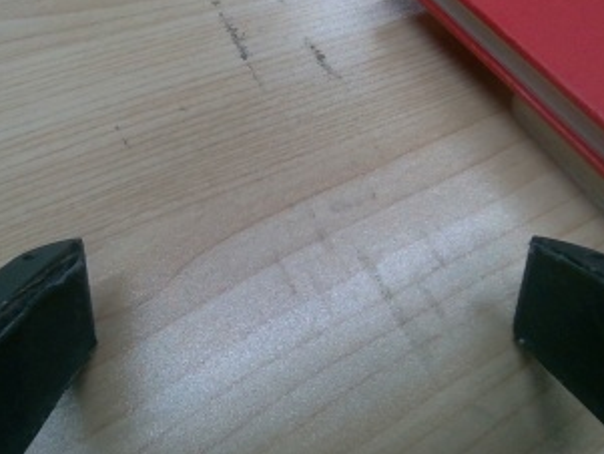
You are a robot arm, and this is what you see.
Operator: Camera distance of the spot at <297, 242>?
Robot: 10.6 centimeters
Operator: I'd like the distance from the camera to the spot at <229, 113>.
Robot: 12.2 centimeters
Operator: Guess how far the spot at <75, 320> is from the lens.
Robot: 7.5 centimeters
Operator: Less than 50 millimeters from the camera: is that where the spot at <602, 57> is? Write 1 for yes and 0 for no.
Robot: 0
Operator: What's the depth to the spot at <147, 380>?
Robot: 8.9 centimeters
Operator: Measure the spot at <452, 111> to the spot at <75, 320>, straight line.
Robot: 11.1 centimeters
